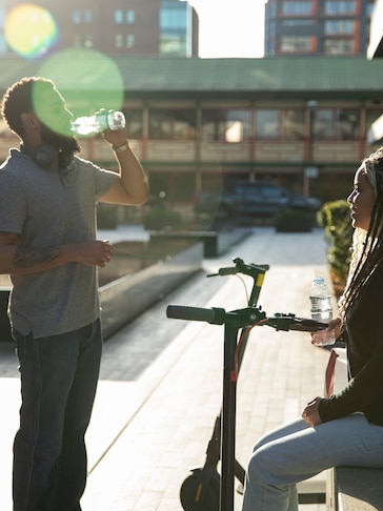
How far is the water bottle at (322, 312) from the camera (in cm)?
393.8
